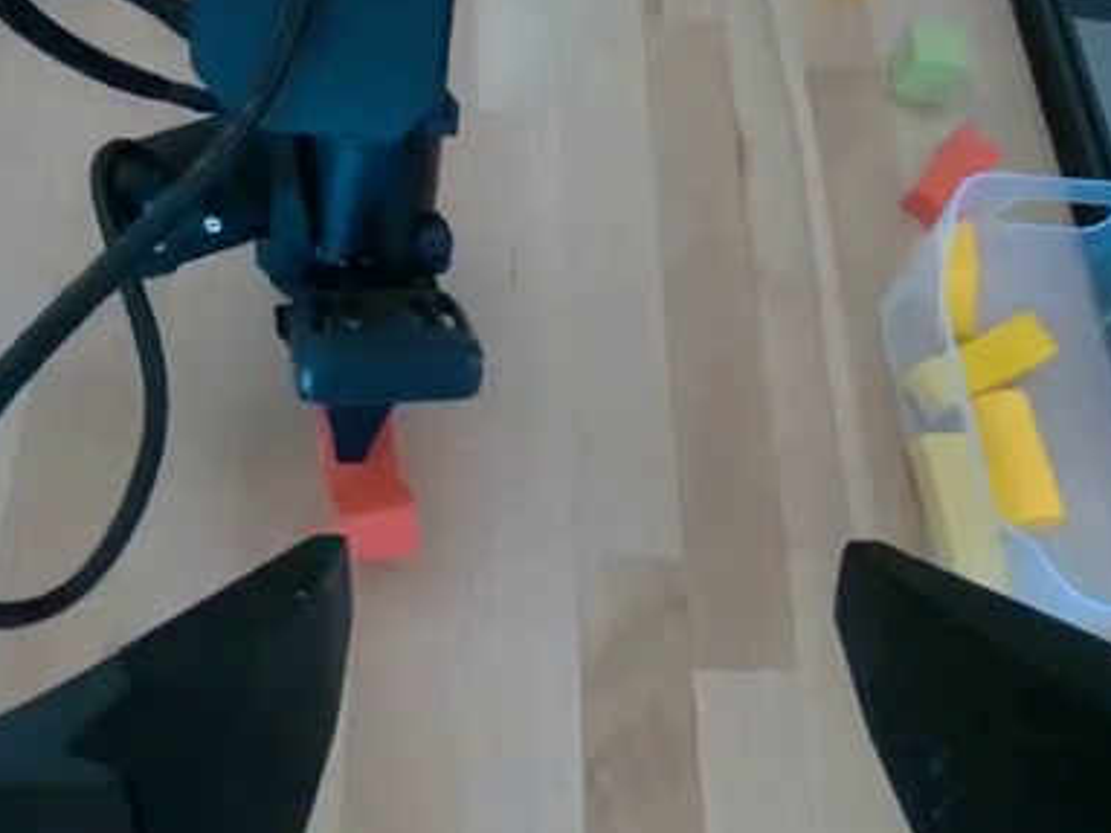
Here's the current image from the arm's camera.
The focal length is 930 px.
Operator: Which of the yellow block at [1028, 491] or the green block at [929, 68] would a wiper moving downward from the image's top border reach sooner?
Robot: The green block.
Operator: Moving sideways at a steady speed, the red block at [955, 152] would exit the picture slowest by heading which way, right or left?
Robot: Left.
